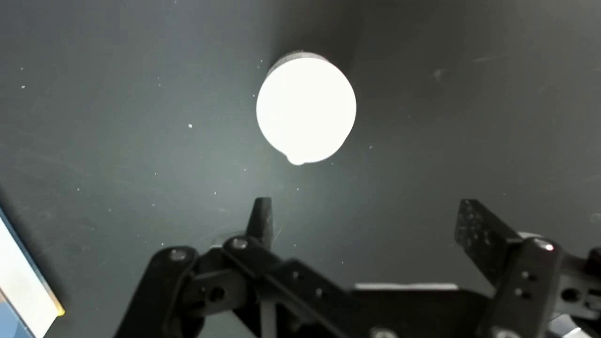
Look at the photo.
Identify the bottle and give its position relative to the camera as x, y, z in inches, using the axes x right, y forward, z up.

(0.1, 7.4, 1.3)

